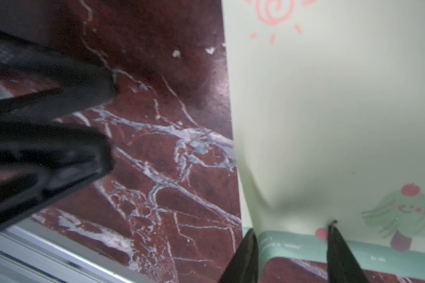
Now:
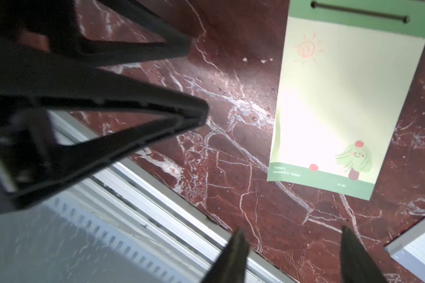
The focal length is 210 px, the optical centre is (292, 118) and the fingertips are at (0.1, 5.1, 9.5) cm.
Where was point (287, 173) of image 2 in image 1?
[278, 244]
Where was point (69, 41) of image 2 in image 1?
out of view
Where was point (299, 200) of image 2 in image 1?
[319, 271]
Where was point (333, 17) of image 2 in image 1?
out of view
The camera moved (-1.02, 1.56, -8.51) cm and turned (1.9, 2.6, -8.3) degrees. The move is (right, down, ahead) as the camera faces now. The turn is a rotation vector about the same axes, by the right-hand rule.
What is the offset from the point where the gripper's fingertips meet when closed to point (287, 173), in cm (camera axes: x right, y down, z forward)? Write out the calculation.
Match in image 1: (278, 244)
Lens distortion: small
Corrected for the turn = (278, 244) rotated by (-1.9, -2.6, 8.3) degrees = (249, 250)
Disparity in y = 250 - 173 = 77 px
Pixels from centre = 250 - 118 = 132 px
Depth = (focal length · move down - pixels from centre · move ahead) / disparity = (210 · 1.56 - 132 · (-8.51)) / 77 = (327.6 - (-1123.32)) / 77 = 1450.92 / 77 = 18.8 cm
Right of the camera ≈ -0.4 cm
Down from the camera ≈ 4.5 cm
Offset = (right, down, depth) - fingertips = (-0.4, 4.5, 18.8) - (0.1, 5.1, 9.5) = (-0.5, -0.6, 9.3) cm
Is that point where the fingertips would close? no
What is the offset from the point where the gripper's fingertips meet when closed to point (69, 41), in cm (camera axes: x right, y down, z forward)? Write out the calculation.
Match in image 1: out of view, so can't triangulate
Depth ≈ 12.2 cm
Right of the camera ≈ -13.0 cm
Down from the camera ≈ -4.2 cm
Offset = (right, down, depth) - fingertips = (-13.0, -4.2, 12.2) - (0.1, 5.1, 9.5) = (-13.1, -9.3, 2.7) cm
Is that point where the fingertips would close? no
